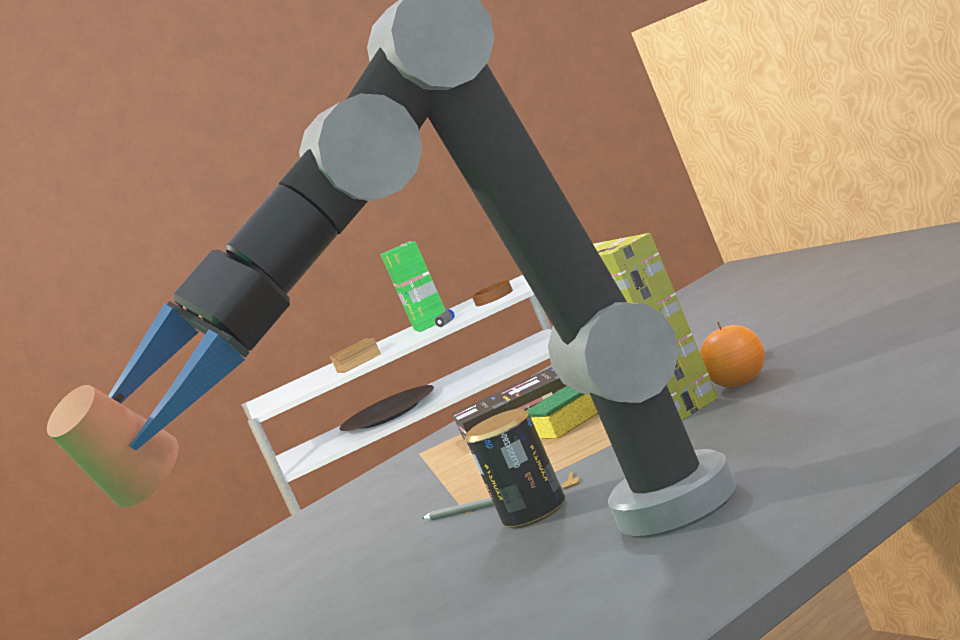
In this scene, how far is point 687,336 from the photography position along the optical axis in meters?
1.643

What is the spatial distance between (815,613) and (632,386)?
62.51 inches

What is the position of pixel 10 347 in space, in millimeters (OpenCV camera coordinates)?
(-1497, 88, 4508)

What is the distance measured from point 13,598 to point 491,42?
12.570 feet

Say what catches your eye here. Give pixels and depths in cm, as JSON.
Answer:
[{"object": "can", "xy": [515, 468], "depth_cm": 148.4}, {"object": "cup", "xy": [108, 447], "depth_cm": 117.2}]

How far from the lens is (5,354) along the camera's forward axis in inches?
177.40

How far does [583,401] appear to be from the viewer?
71.18 inches

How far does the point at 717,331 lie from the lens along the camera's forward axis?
1.667 m

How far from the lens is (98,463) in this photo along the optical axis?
1176 millimetres

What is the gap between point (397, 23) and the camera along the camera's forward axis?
1212 mm

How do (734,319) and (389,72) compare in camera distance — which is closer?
(389,72)

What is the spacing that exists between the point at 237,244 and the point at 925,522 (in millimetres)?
1503

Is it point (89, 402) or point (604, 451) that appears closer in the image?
point (89, 402)

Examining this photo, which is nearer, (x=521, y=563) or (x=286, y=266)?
(x=286, y=266)

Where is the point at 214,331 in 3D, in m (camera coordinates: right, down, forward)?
(-0.224, 0.010, 1.194)

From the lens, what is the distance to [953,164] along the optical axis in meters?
1.970

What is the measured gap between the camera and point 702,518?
1.302m

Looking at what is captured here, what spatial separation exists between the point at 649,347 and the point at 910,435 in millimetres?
251
